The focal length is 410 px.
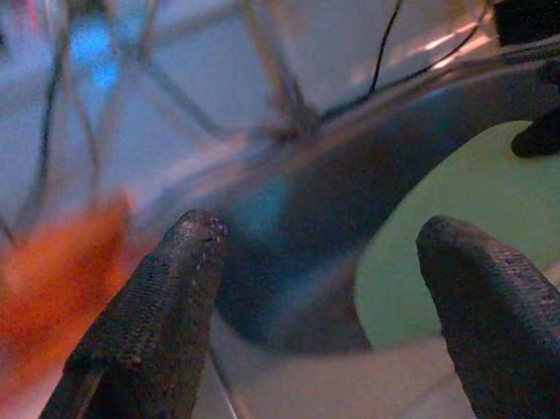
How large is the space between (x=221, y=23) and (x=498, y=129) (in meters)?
0.360

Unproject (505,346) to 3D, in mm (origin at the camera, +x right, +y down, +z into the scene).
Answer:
(38, 23, 67)

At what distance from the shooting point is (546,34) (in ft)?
1.634

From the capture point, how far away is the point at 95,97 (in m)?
0.469

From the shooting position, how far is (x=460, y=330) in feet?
0.271

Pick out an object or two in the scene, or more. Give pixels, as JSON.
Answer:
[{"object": "green plate", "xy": [414, 273]}]

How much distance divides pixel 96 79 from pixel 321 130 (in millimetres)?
291

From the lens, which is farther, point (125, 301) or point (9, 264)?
point (9, 264)

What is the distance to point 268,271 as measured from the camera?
0.500 m

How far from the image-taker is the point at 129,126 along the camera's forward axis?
1.625 ft

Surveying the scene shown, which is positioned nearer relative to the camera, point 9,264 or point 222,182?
point 9,264

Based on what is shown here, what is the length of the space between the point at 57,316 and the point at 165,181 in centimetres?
25.4

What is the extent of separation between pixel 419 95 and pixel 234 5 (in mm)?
277

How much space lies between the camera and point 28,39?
45.9 centimetres

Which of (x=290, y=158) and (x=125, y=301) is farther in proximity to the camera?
(x=290, y=158)

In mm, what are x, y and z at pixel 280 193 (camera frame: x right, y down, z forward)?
(2, -21, 502)

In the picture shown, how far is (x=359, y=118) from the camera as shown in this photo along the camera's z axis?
1.828ft

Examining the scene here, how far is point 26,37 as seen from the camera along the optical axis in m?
0.459
